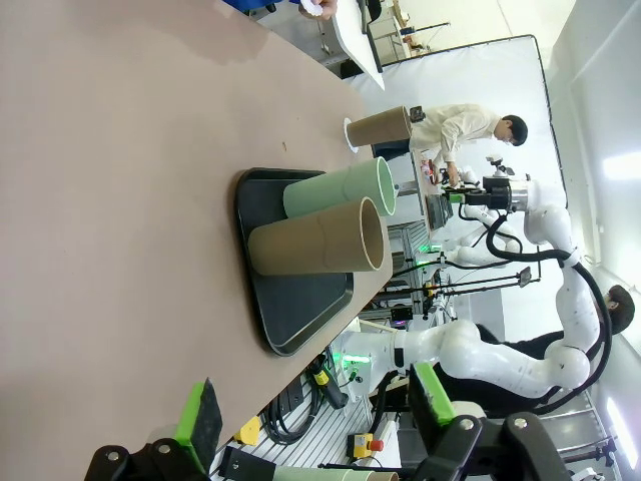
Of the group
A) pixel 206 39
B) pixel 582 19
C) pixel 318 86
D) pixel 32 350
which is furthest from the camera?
pixel 582 19

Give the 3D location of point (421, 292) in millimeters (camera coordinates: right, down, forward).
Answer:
(721, 296, 2375)

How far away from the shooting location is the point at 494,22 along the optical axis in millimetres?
3045

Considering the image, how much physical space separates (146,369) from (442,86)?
2.747 m

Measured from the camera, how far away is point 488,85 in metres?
2.362

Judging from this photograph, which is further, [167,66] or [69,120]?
[167,66]

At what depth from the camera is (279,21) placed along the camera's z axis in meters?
2.140

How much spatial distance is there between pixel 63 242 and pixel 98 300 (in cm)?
5.6

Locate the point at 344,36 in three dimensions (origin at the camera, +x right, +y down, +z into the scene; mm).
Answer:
(91, -648, 985)

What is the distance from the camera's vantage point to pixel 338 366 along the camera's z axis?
3.075 feet

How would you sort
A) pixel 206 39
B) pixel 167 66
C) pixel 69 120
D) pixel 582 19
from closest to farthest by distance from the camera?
pixel 69 120, pixel 167 66, pixel 206 39, pixel 582 19

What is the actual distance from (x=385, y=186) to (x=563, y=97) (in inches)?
144.17

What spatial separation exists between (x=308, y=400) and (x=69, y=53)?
0.825 m

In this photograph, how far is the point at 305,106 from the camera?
697mm

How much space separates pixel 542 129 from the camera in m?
2.568

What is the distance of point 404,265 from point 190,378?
211.4cm

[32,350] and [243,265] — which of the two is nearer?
[32,350]

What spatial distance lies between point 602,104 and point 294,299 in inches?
136.51

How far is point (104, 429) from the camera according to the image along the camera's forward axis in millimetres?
237

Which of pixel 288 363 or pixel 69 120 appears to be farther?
pixel 288 363

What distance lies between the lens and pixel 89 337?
9.68 inches

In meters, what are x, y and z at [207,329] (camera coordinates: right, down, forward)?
(-0.115, 0.087, 0.376)

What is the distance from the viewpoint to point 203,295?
0.379m
